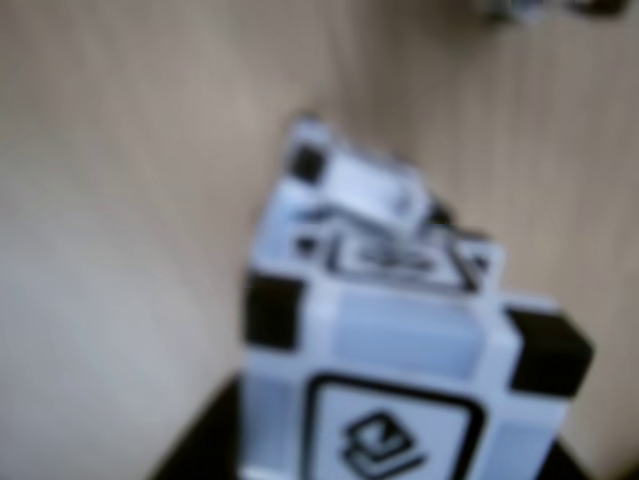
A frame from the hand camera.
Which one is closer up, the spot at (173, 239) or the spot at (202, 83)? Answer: the spot at (202, 83)
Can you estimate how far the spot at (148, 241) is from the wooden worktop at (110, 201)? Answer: roughly 2.7 centimetres
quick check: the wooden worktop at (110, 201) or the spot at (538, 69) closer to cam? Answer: the spot at (538, 69)
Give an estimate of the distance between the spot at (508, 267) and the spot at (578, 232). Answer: roughly 4.2 centimetres
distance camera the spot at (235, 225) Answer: roughly 13.5 centimetres
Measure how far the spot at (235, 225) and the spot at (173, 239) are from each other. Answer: roughly 3.6 centimetres
